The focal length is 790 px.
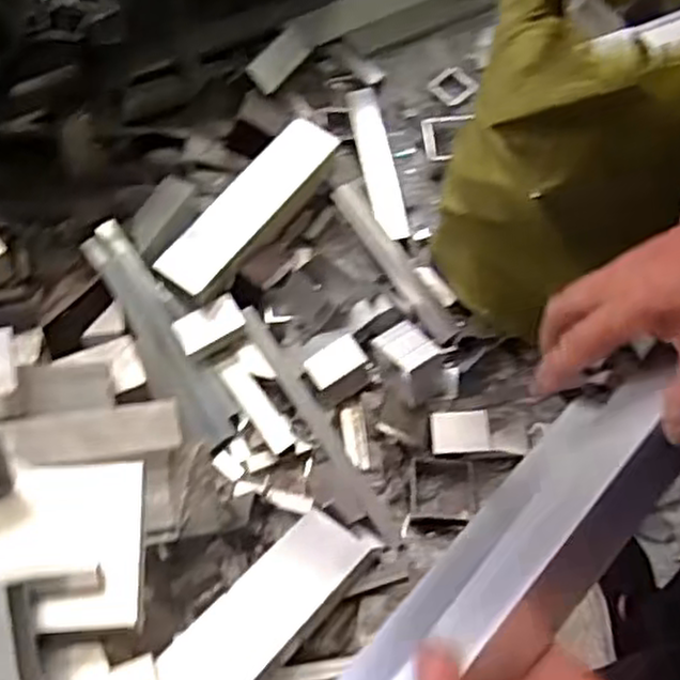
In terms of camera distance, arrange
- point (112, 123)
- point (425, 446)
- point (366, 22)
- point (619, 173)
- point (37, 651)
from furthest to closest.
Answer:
point (366, 22), point (112, 123), point (425, 446), point (619, 173), point (37, 651)

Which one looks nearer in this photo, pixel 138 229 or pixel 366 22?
pixel 138 229

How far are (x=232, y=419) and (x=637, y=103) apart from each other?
0.81 meters

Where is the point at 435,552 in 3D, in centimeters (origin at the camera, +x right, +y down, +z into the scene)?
(15.6, 35.1, 134.2)

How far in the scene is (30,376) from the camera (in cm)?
120.1

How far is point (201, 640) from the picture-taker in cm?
116.5

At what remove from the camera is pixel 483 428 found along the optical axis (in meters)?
1.39

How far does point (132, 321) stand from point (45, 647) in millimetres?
664

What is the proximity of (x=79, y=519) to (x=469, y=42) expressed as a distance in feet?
4.57

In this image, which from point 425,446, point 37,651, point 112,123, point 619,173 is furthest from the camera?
point 112,123

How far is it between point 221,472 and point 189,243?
0.42 m

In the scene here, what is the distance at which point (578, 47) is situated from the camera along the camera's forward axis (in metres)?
0.98

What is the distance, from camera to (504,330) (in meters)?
1.47

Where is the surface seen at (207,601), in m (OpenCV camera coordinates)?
(-0.204, 0.401, 1.215)

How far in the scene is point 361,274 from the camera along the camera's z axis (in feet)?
5.24

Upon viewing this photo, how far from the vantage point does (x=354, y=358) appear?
4.617 ft

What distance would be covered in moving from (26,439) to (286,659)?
499mm

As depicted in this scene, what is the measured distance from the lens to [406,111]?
1753mm

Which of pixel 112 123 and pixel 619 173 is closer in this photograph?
pixel 619 173

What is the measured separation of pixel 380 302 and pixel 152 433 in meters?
0.52

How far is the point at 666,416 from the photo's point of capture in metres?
0.47

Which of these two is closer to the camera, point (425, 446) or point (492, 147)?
point (492, 147)

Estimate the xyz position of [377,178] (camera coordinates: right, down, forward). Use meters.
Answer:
(0.076, -0.336, 1.636)
